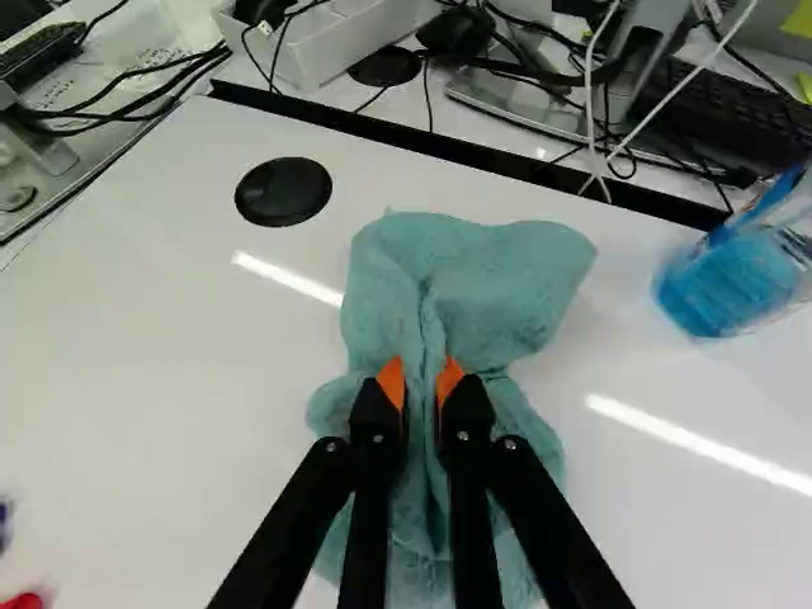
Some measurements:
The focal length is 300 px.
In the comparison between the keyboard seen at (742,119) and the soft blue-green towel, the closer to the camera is the soft blue-green towel.
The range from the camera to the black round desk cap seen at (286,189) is 28 cm.
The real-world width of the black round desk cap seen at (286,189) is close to 9 cm.
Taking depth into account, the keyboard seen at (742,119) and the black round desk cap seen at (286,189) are 44 cm apart.
